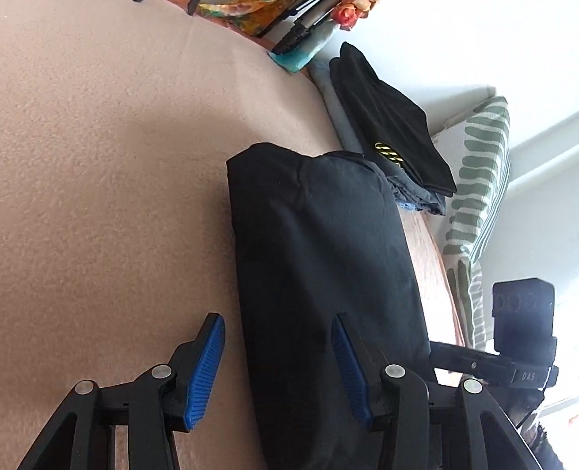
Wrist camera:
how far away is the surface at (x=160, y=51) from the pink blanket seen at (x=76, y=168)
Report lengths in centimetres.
Approx. 15 cm.
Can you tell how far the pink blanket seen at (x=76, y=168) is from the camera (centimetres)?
Approx. 10 cm.
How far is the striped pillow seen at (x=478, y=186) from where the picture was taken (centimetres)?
Approx. 60 cm.
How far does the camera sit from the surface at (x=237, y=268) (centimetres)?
Approx. 14 cm.
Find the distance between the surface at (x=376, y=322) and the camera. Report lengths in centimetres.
Approx. 16 cm.
